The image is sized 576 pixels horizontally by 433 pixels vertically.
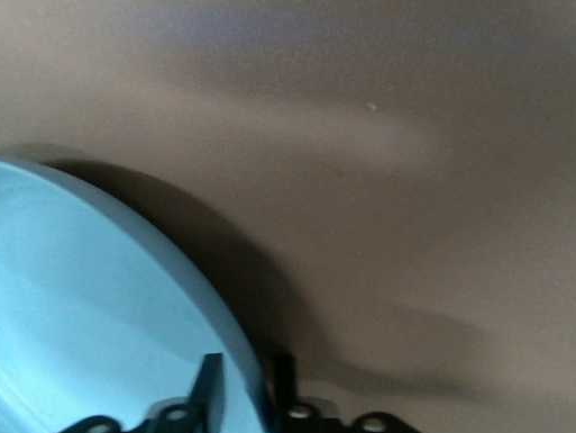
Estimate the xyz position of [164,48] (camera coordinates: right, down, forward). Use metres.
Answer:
(-0.039, -0.052, 0.135)

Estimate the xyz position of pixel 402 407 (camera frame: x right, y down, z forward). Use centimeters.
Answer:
(4.1, 6.9, 15.6)

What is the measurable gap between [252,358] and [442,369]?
0.06 meters

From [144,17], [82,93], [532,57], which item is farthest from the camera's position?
[82,93]

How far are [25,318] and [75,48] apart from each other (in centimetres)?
13.9

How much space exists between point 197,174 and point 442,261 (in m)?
0.08

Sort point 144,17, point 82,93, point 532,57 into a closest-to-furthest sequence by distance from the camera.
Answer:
point 532,57, point 144,17, point 82,93

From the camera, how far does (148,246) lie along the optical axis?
133 mm

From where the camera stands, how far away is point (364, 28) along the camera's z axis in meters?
0.11

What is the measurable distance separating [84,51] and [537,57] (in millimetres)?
136

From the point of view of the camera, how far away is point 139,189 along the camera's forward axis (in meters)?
0.16

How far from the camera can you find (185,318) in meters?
0.17

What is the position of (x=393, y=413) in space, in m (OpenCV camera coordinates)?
(0.039, 0.072, 0.159)

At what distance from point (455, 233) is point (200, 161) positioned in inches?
3.28

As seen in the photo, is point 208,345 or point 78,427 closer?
point 78,427

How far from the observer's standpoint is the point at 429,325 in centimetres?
13.8

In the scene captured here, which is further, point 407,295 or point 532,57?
point 407,295

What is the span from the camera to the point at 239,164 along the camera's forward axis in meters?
0.14

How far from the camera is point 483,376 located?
0.455ft

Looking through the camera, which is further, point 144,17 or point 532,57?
point 144,17

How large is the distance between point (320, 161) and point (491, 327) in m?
0.07

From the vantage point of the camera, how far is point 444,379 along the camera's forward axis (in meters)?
0.14

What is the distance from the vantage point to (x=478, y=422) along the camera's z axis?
146mm
